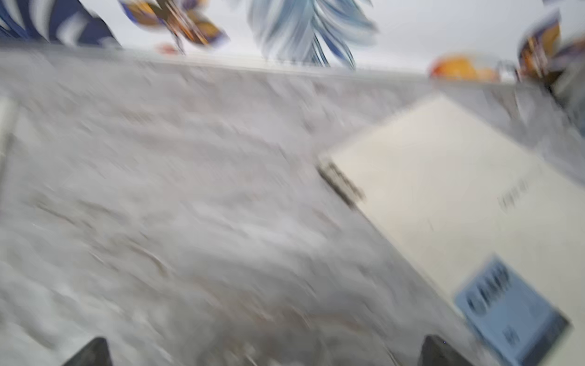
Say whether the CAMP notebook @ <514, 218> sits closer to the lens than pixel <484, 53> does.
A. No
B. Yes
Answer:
B
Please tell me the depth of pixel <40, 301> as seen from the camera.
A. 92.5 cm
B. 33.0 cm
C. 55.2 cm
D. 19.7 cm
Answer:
D
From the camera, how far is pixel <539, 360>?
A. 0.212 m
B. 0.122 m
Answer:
A
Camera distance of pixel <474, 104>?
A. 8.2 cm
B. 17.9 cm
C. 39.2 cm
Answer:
C
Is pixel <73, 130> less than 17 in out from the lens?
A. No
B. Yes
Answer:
B
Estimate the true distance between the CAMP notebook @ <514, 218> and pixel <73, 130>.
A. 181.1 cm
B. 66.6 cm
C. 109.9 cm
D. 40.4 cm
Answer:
D
